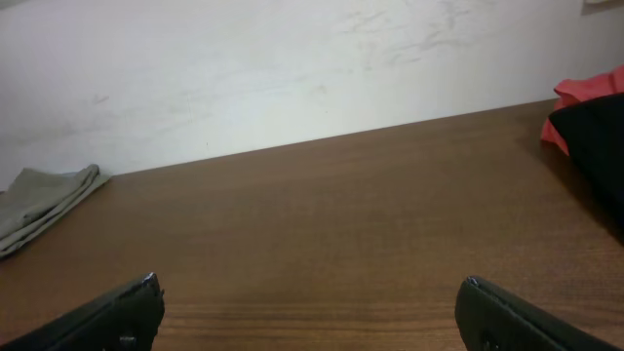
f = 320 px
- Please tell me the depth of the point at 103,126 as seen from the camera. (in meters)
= 0.692
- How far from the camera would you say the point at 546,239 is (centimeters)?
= 30.1
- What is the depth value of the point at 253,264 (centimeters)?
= 37.2
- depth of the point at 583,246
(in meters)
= 0.285
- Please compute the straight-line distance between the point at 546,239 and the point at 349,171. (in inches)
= 10.6
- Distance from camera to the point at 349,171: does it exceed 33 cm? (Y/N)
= Y.
